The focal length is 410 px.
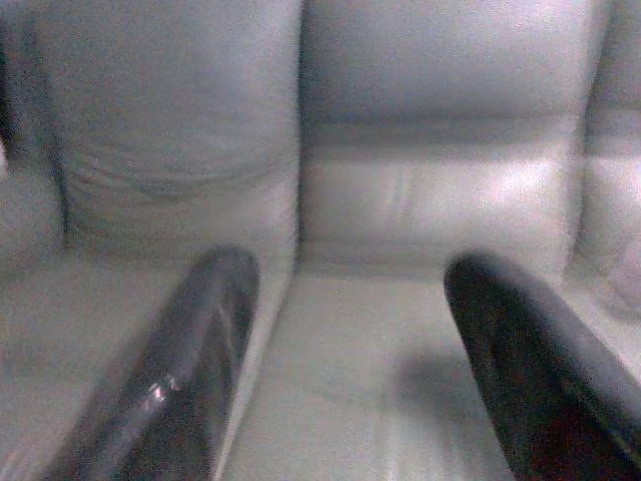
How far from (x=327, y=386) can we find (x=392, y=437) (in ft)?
0.333

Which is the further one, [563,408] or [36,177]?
[36,177]

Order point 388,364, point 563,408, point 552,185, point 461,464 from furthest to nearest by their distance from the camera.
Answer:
point 552,185, point 388,364, point 461,464, point 563,408

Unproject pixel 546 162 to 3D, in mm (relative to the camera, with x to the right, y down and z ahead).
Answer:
(413, -148, 758)

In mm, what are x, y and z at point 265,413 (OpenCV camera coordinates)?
(-70, 200, 473)

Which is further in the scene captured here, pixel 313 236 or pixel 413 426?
pixel 313 236

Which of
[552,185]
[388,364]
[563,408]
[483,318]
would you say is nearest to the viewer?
[563,408]

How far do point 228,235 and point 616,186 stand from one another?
725mm

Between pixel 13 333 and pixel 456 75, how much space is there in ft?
2.663

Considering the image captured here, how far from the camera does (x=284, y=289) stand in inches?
27.59

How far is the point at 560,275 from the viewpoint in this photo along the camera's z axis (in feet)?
2.446

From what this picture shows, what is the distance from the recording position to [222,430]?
0.079 metres

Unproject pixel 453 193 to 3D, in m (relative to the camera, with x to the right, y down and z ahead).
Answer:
(0.234, -0.087, 0.745)

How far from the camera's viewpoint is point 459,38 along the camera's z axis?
68.1 cm

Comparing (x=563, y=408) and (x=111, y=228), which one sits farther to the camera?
(x=111, y=228)

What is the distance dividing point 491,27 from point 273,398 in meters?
0.670

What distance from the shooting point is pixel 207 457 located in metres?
0.071

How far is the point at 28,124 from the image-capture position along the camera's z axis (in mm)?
816

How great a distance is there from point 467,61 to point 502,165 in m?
0.197

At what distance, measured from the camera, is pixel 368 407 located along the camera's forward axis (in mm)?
482

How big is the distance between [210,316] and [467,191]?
0.735m

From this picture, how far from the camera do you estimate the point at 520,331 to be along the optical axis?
0.071 meters

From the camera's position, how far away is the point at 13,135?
2.733 ft
